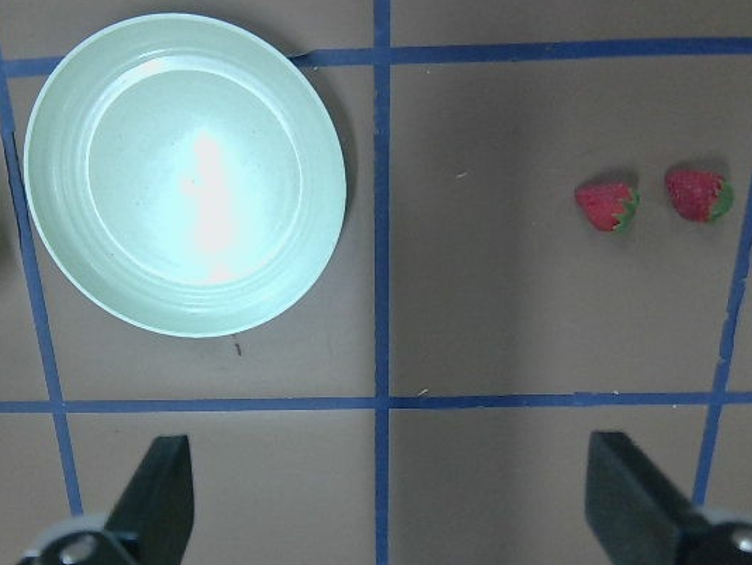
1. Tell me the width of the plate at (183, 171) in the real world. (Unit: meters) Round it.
0.19 meters
